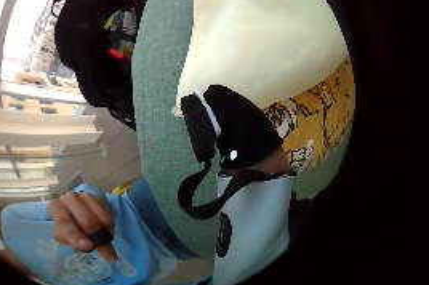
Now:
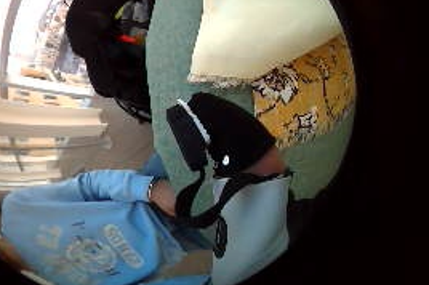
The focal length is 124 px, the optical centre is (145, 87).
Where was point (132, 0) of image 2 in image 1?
[120, 10]
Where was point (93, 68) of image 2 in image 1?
[82, 80]
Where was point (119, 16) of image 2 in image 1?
[108, 27]
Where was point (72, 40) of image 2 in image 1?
[60, 53]
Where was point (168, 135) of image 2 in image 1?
[154, 163]
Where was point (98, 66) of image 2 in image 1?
[89, 79]
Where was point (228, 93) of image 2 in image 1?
hidden
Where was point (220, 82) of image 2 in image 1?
hidden
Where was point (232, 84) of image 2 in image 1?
hidden
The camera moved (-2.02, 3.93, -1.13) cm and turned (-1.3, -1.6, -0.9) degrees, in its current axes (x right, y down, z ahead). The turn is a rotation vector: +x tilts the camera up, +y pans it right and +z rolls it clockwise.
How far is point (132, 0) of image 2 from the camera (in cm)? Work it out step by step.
In image 1: (120, 10)
Lens distortion: too large to triangulate
Depth by eye: about 43.4 cm
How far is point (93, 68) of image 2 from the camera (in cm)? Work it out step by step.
In image 1: (82, 80)
Lens distortion: too large to triangulate
Depth by eye: about 51.1 cm
